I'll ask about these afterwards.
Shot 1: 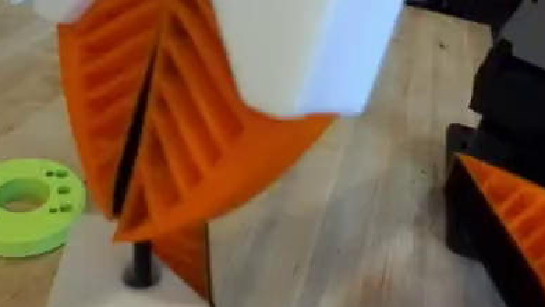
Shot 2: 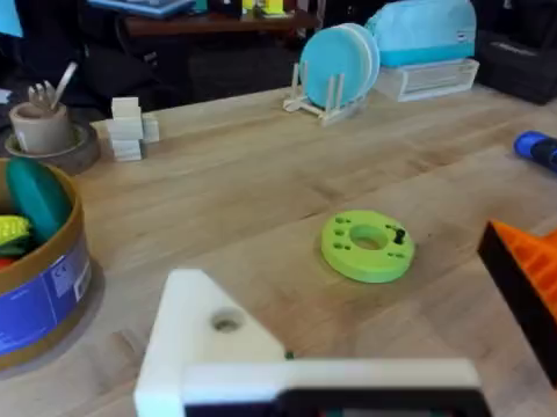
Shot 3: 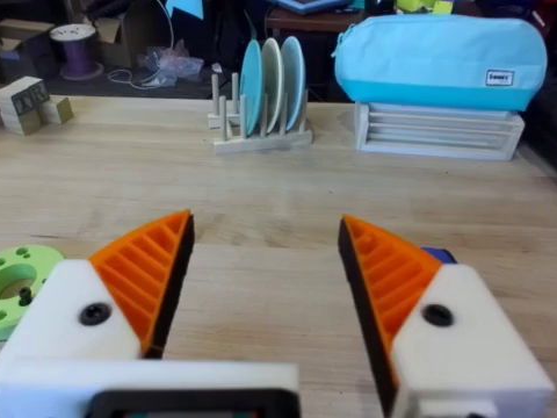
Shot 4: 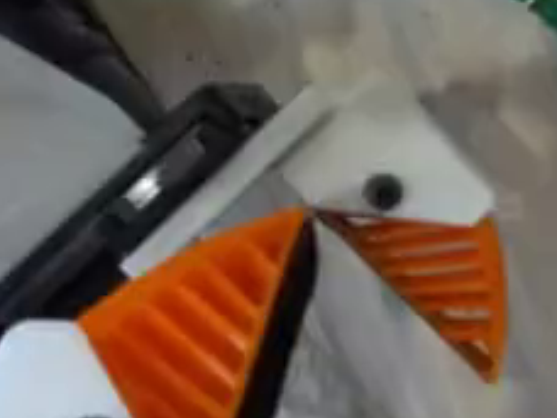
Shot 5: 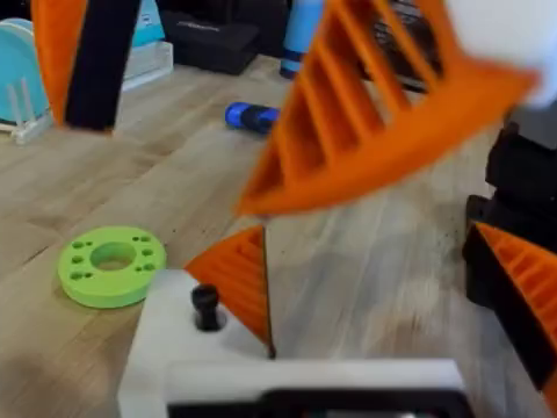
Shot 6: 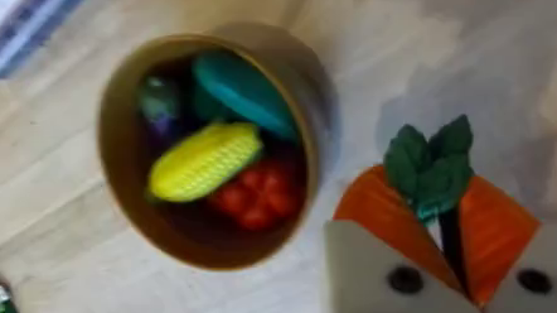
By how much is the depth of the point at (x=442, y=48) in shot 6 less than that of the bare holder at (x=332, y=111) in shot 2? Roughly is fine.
13 in

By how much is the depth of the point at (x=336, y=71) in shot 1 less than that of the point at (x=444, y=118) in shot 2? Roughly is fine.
23 in

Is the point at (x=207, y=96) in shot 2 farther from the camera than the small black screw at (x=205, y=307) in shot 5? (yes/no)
Yes

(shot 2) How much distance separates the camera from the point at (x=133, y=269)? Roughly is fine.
15 in

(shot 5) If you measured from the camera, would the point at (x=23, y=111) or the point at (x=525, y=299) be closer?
The point at (x=525, y=299)

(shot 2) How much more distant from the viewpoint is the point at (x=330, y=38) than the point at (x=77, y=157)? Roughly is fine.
6 in

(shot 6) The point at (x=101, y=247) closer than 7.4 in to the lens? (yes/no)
No

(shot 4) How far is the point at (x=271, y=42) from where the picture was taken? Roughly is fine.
17 in

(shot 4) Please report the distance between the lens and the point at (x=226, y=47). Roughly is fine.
18 in

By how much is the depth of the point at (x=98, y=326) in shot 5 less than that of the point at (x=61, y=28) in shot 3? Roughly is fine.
105 in

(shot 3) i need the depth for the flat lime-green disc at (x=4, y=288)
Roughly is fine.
14 in

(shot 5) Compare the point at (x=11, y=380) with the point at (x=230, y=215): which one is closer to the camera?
The point at (x=11, y=380)

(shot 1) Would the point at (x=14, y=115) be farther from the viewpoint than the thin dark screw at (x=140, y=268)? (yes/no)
Yes

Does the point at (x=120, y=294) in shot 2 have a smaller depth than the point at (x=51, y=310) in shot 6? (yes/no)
Yes

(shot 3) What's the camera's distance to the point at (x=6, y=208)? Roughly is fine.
18 in

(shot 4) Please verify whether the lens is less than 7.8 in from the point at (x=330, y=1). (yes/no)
No

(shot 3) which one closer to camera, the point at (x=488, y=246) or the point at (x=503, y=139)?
The point at (x=488, y=246)

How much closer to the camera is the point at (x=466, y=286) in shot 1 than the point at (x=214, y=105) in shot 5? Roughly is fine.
12 in

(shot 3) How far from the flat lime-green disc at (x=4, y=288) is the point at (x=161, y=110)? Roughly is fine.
14 in

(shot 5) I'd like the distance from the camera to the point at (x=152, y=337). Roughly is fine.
5 in

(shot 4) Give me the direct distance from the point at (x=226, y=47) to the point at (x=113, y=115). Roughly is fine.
8 in

